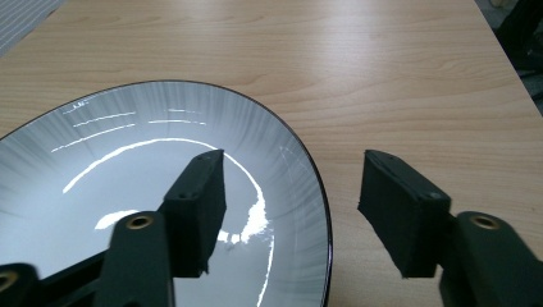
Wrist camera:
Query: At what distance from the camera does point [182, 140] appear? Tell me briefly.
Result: About 17.5 centimeters from the camera.
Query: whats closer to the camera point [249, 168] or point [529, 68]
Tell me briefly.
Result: Point [249, 168] is closer.
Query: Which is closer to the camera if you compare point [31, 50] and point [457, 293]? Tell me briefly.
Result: That would be point [457, 293].
